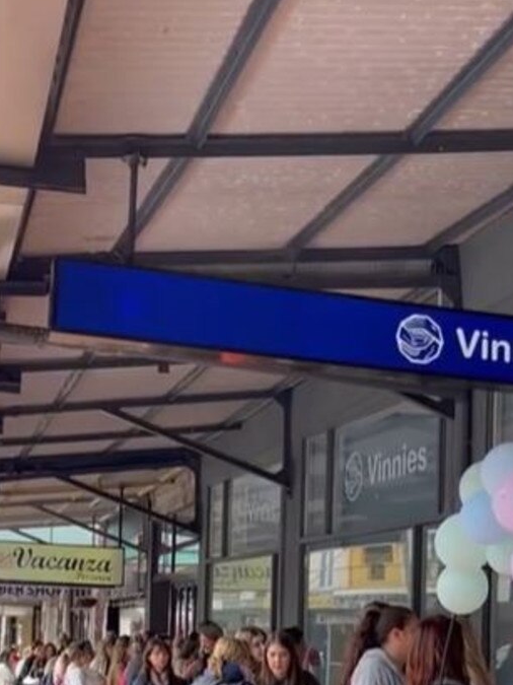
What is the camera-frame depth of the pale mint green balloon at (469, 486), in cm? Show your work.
Edge pixels: (480, 462), (462, 504)
Real size parallel to the image plane ≈ 18.1 cm
Apparent size = √((480 - 462)² + (504 - 462)²) = 46 px
Focal length ≈ 1460 px
Distance = focal length × real size / apparent size = 1460 × 18.1 / 46 = 574.5 cm
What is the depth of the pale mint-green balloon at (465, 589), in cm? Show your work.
Edge pixels: (435, 591), (488, 591)
Real size parallel to the image plane ≈ 20.9 cm
Apparent size = 488 - 435 = 53 px
Distance = focal length × real size / apparent size = 1460 × 20.9 / 53 = 575.7 cm
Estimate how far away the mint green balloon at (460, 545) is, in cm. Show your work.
Edge pixels: (458, 514), (458, 569)
Real size parallel to the image plane ≈ 21.7 cm
Apparent size = 569 - 514 = 55 px
Distance = focal length × real size / apparent size = 1460 × 21.7 / 55 = 576.0 cm
